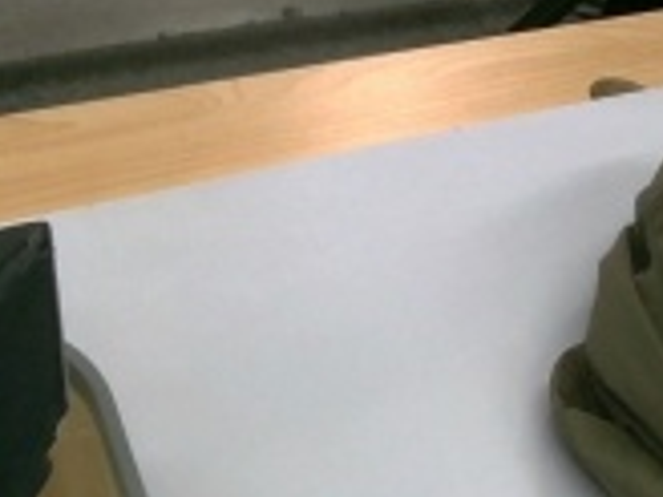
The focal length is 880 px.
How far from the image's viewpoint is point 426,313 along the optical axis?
385 mm

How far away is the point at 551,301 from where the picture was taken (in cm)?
40.1

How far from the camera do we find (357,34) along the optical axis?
5.293ft

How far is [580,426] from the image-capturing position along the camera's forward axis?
327 millimetres

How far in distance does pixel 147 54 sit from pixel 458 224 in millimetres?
1162

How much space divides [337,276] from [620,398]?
0.130 meters

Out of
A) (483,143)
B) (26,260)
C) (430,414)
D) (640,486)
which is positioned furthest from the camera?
(483,143)

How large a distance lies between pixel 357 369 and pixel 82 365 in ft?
0.475

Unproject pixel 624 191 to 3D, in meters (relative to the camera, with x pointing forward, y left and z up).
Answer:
(0.463, -0.155, 0.030)

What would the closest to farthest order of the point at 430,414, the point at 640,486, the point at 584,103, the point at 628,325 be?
the point at 640,486
the point at 628,325
the point at 430,414
the point at 584,103

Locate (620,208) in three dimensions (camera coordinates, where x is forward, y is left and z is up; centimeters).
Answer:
(45.2, -14.9, 2.1)

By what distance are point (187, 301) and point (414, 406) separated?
0.103 metres

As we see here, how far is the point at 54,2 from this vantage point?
1.548 meters

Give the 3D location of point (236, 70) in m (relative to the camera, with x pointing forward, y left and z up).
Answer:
(1.488, 0.162, 0.304)

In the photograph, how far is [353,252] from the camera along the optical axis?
403mm

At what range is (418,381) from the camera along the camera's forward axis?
0.360 m

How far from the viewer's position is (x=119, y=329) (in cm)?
35.6

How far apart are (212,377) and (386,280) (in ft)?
0.305

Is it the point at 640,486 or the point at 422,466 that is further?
the point at 422,466

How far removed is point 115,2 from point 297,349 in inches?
53.29

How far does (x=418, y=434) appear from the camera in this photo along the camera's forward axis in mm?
343

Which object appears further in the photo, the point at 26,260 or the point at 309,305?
the point at 309,305

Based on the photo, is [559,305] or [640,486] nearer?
[640,486]
